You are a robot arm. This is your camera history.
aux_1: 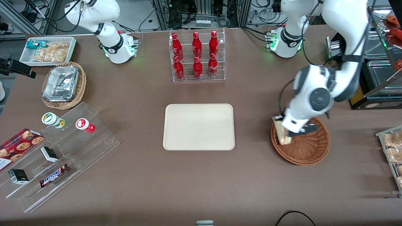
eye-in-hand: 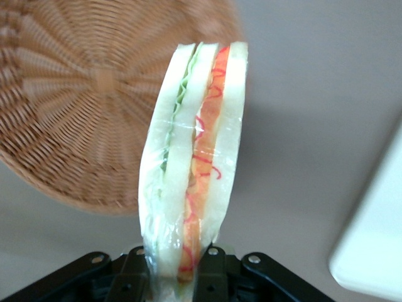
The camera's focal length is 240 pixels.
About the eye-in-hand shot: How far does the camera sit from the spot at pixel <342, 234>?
around 32 centimeters

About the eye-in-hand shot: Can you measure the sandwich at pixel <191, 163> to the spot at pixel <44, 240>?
around 38 centimeters

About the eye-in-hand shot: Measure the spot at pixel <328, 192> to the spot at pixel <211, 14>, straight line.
around 24 centimeters

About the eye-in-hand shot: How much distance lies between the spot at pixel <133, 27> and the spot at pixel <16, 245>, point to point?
around 38 centimeters

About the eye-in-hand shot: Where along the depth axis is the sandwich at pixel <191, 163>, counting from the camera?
around 11 centimeters

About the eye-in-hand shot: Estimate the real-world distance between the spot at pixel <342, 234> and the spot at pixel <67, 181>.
around 36 centimeters

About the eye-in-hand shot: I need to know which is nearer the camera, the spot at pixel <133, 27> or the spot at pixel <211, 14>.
the spot at pixel <211, 14>

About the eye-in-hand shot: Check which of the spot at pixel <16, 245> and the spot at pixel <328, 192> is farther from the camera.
the spot at pixel <16, 245>

